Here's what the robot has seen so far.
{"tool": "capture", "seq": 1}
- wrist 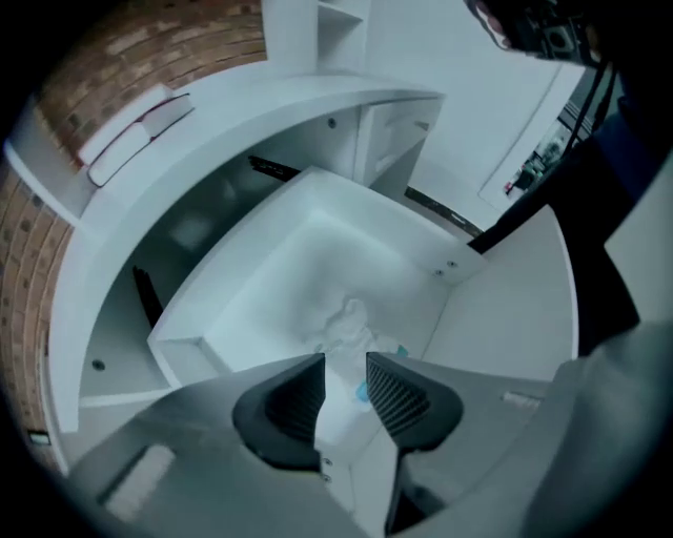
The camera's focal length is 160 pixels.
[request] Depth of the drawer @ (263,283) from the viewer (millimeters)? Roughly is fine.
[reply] 251 millimetres
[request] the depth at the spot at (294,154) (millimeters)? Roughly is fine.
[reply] 262 millimetres
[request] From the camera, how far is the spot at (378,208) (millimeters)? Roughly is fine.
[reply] 228 millimetres
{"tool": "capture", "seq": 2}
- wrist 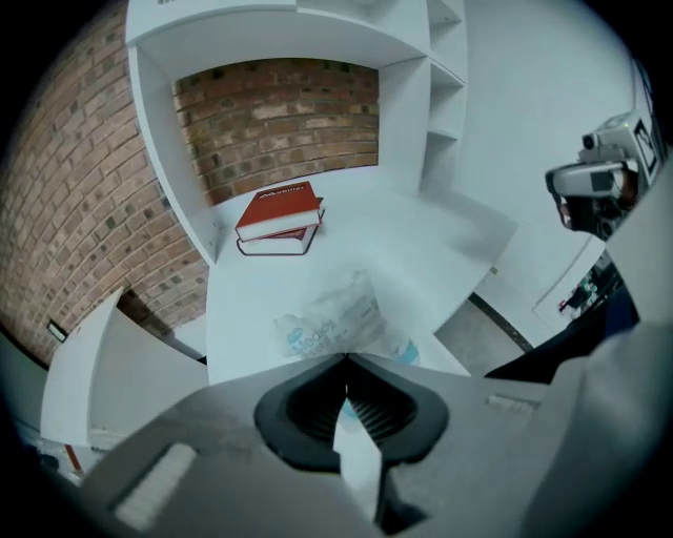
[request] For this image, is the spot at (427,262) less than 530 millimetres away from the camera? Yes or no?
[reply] Yes
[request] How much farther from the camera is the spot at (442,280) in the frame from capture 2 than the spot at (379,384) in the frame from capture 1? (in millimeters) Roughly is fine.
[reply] 167 millimetres
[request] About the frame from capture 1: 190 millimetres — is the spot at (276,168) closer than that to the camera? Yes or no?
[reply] No
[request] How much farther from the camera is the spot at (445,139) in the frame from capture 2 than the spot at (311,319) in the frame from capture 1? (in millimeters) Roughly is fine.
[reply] 267 millimetres
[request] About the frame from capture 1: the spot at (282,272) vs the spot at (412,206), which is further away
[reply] The spot at (412,206)
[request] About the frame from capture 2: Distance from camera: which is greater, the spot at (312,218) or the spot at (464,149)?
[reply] The spot at (464,149)
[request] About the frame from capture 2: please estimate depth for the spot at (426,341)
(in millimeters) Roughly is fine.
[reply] 187 millimetres
